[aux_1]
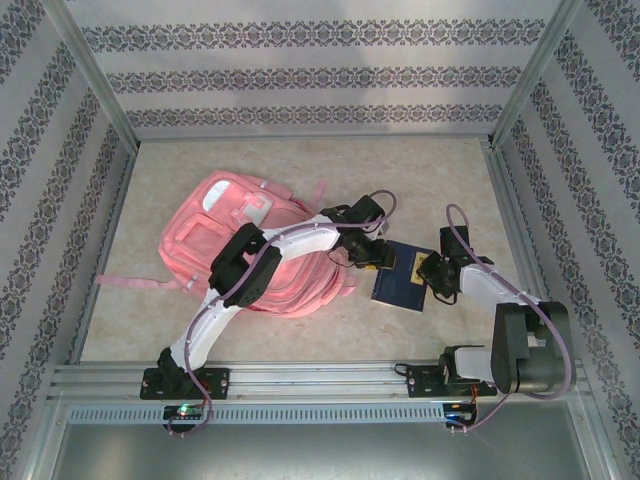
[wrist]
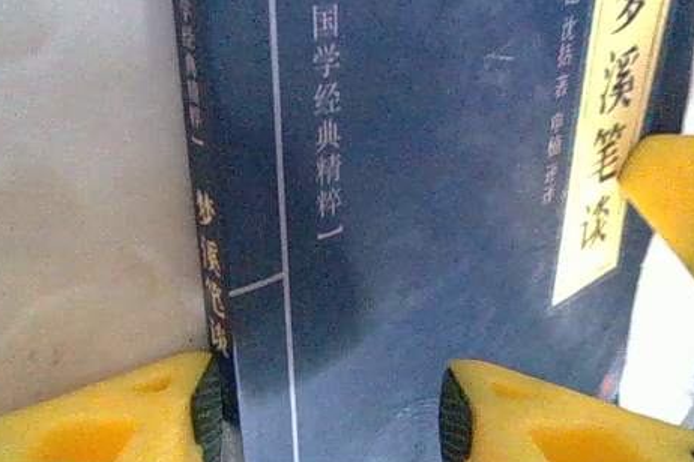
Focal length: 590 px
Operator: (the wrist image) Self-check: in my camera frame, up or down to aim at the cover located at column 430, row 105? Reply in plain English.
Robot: Shift up.
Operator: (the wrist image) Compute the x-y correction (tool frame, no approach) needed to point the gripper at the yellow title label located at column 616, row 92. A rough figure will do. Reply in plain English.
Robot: The move is 6 cm to the right and 3 cm up.
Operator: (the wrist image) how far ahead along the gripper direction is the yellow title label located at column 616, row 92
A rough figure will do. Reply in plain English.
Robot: Estimated 6 cm.
